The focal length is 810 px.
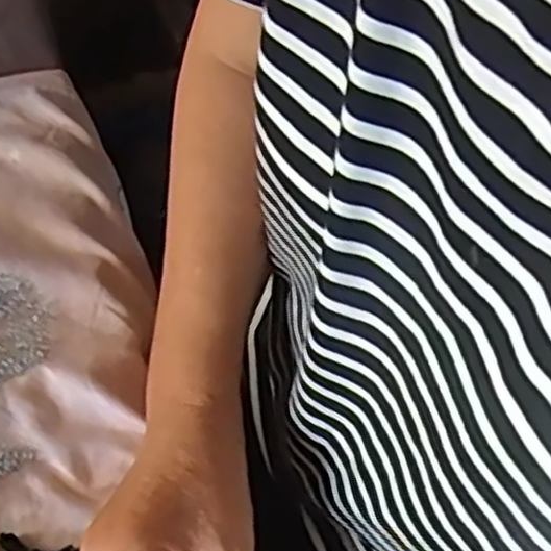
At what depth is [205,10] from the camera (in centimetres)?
44.0

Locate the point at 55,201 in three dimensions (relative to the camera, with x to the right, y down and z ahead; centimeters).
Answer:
(-15.0, -5.0, 54.0)

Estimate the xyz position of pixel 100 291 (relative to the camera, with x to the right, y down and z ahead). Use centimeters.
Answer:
(-10.8, 1.0, 49.6)

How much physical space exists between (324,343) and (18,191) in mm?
306

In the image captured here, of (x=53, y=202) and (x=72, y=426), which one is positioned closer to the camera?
(x=72, y=426)

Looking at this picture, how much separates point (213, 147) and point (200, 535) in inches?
7.65

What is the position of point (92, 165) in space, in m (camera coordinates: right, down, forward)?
(-0.132, -0.079, 0.571)

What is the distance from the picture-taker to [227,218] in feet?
1.376

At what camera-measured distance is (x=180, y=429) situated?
38.5cm

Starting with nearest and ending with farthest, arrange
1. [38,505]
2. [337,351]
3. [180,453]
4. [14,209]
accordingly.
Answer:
[337,351]
[180,453]
[38,505]
[14,209]

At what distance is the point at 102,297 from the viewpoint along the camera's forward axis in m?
0.494

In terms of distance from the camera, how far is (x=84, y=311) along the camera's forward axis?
49.0 centimetres

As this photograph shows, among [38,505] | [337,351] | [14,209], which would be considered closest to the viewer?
[337,351]

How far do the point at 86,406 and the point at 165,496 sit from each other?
106 mm

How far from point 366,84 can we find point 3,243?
341 mm

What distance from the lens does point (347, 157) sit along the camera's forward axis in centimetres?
26.6

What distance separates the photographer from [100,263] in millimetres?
507

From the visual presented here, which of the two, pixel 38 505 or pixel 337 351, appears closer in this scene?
pixel 337 351

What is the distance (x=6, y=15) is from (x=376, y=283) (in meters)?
0.485

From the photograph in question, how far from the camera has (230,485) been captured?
377 millimetres

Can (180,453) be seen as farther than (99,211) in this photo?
No

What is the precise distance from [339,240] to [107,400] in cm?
20.9

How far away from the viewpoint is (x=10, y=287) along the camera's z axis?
0.497 meters
